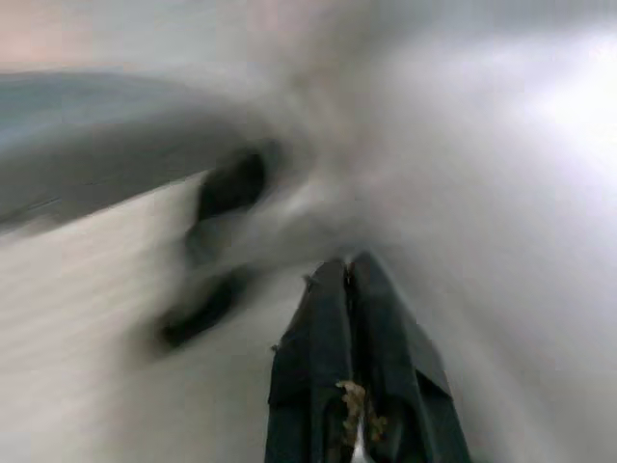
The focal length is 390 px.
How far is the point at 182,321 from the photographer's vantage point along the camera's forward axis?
0.76 metres

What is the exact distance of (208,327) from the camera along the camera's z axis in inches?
29.64

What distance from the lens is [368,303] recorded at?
0.255 feet
